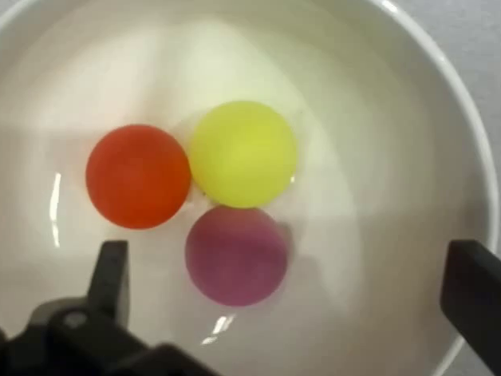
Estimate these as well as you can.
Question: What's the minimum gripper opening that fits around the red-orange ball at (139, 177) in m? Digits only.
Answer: 0.038

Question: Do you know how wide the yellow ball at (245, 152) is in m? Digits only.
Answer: 0.039

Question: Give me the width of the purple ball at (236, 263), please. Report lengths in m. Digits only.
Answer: 0.037

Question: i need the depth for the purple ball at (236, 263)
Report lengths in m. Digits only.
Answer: 0.207

